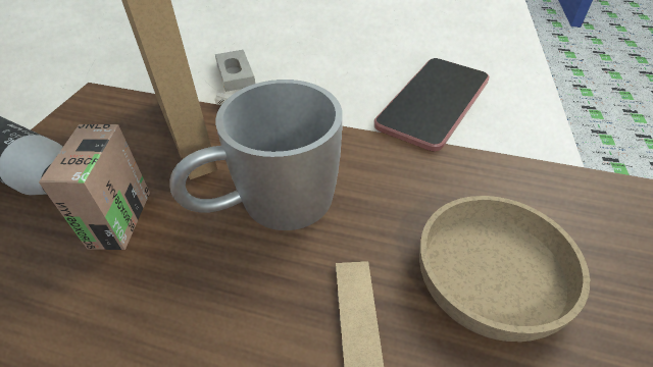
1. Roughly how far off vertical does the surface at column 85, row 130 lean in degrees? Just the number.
90
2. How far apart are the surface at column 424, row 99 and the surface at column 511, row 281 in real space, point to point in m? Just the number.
0.206
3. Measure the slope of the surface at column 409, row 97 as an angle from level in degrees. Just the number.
0
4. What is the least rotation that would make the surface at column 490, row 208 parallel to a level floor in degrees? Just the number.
83
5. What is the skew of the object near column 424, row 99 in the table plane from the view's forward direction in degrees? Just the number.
34
